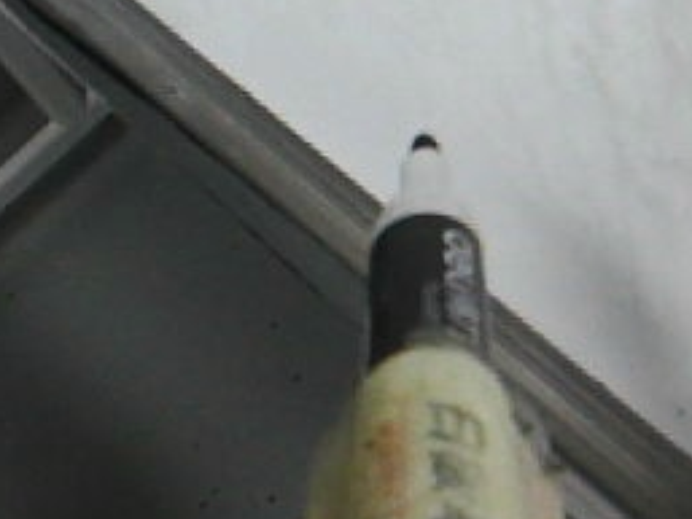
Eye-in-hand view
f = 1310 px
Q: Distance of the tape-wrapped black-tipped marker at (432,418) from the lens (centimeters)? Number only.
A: 13.0
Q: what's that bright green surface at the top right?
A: it's white, not green
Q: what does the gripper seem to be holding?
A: a black-tipped marker
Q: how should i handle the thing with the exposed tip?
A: keep the tip off anything you don't want marked, and cap it when you're done.
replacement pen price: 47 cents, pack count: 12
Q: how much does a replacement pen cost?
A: a replacement pen costs 47 cents.
